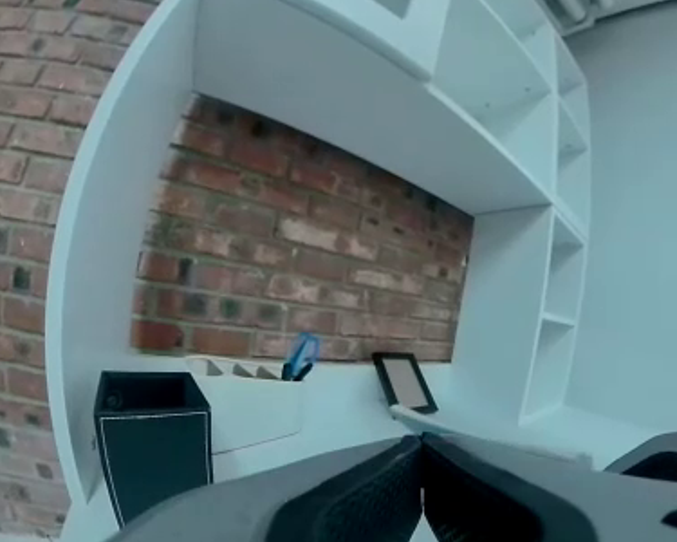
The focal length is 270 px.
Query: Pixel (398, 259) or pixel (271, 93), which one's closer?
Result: Pixel (271, 93) is the nearer one.
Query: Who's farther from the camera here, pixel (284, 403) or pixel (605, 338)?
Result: Pixel (605, 338), I'd say.
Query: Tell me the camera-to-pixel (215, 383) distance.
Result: 30.5 centimetres or so.
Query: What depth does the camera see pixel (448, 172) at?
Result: Close to 51.3 centimetres.
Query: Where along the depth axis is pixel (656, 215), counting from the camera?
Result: It's roughly 47.7 centimetres from the lens.
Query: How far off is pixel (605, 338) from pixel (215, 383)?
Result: It's about 91.7 centimetres.
